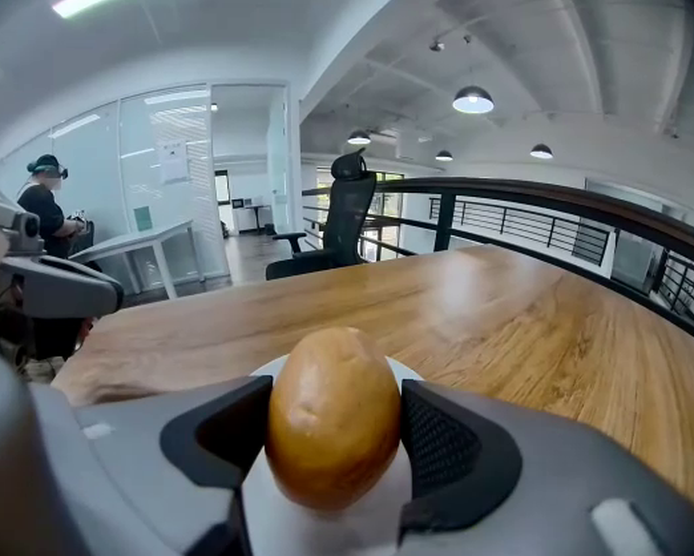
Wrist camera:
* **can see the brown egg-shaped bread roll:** 1.
